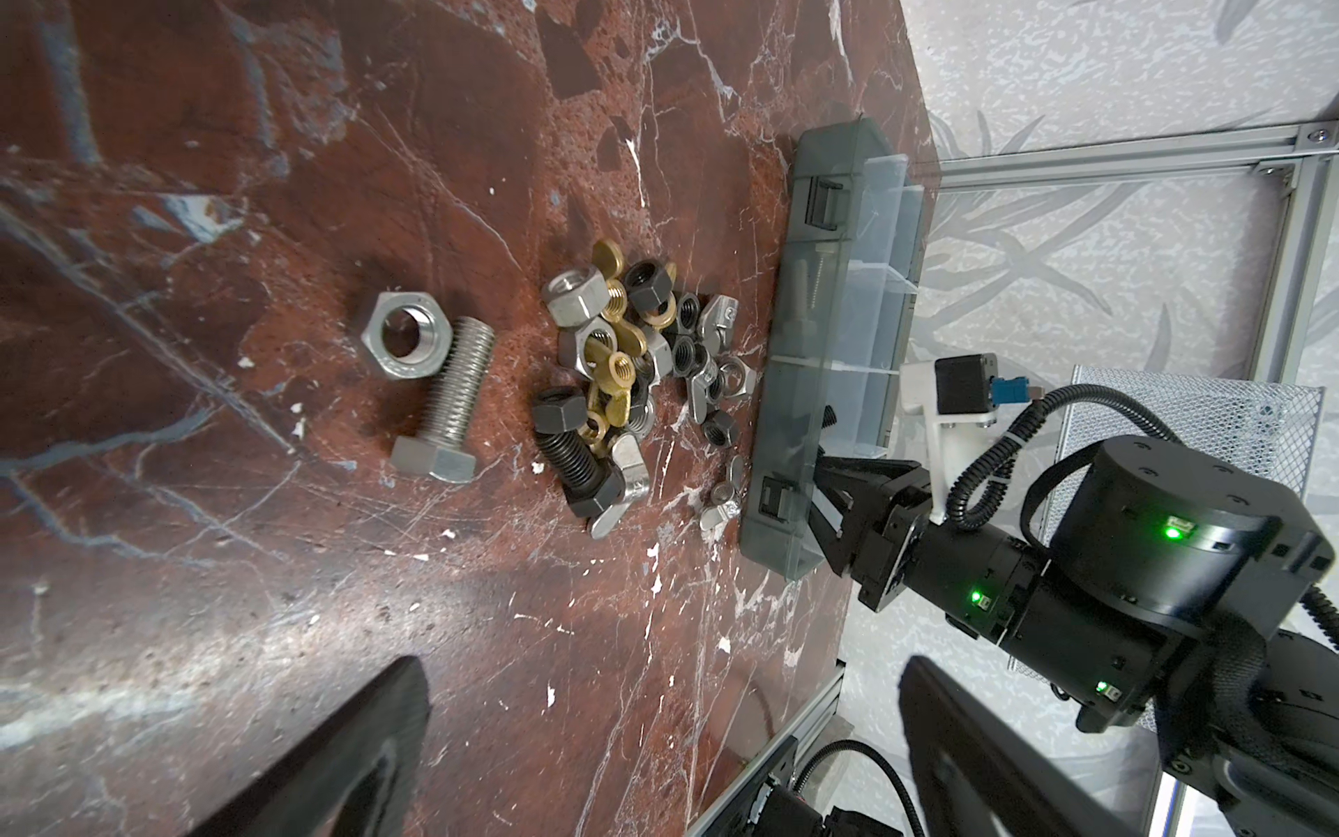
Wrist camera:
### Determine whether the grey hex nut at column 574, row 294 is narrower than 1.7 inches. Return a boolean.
True

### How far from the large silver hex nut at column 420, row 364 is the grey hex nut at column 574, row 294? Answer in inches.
2.2

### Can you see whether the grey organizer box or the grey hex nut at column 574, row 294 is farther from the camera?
grey organizer box

